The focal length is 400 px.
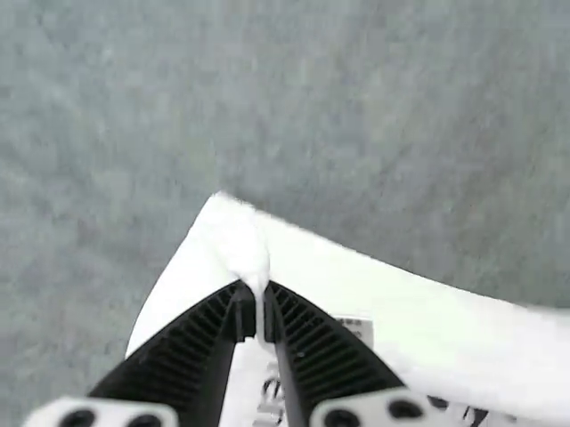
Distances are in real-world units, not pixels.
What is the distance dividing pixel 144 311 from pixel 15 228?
69 mm

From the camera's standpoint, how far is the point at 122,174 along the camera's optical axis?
185 mm

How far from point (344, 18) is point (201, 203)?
4.22 inches

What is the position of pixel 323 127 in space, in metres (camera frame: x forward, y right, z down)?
(0.189, 0.022, -0.039)

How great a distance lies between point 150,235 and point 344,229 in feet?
0.298

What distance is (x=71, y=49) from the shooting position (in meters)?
0.180

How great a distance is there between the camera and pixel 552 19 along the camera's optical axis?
0.194m

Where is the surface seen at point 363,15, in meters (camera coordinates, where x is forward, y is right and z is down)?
(0.187, 0.040, -0.089)

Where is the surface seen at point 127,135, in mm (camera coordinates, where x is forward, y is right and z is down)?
(184, -67, -34)

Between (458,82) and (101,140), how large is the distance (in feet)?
0.549

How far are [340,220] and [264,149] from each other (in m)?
0.049

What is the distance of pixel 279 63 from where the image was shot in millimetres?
186

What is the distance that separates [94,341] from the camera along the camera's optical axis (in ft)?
0.625

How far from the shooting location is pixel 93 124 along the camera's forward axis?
183mm

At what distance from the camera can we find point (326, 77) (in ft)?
0.616

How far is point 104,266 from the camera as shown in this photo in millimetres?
188

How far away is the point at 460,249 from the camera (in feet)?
0.655

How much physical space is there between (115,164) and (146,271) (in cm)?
5.1
